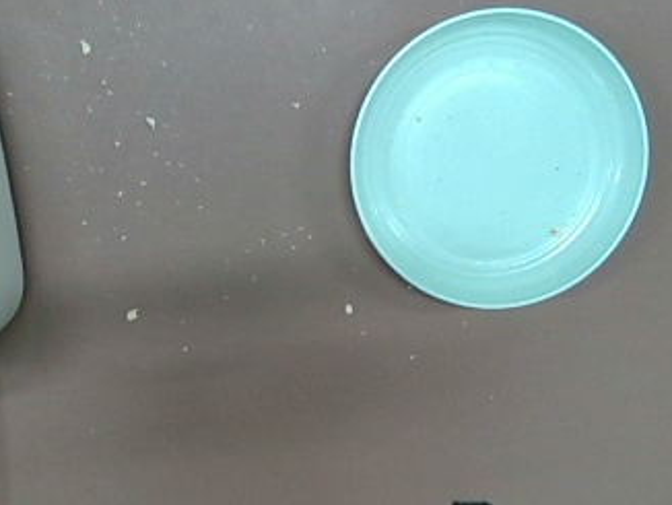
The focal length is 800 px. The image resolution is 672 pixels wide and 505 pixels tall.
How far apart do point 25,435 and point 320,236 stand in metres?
0.256

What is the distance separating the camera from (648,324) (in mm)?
593

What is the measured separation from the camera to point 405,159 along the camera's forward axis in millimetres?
546

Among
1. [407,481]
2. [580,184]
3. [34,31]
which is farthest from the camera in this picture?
[407,481]

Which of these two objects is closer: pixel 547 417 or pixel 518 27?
pixel 518 27

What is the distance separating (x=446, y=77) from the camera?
53.7cm

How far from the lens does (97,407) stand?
0.564m

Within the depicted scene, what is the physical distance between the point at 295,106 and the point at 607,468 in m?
0.351

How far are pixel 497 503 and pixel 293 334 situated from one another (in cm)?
20.0

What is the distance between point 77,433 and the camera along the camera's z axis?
1.858 ft

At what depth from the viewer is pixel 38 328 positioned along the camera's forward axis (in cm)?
54.8

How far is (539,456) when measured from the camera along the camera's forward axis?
605 millimetres

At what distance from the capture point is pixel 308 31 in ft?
1.731

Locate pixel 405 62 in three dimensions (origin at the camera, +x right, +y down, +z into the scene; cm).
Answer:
(4.5, -12.4, 52.4)

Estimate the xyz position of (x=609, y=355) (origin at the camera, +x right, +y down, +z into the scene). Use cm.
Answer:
(19.5, 7.3, 59.5)

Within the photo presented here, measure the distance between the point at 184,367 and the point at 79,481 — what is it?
116 millimetres

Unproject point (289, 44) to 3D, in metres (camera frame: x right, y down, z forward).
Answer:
(-0.031, -0.139, 0.528)

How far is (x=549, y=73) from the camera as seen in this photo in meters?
0.542

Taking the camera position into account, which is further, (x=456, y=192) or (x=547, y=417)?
(x=547, y=417)

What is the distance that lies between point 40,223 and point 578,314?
1.257ft

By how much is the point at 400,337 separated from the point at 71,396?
23.9 centimetres

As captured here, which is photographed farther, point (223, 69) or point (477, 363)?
point (477, 363)

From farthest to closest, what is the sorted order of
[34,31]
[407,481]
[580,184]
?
[407,481] → [580,184] → [34,31]
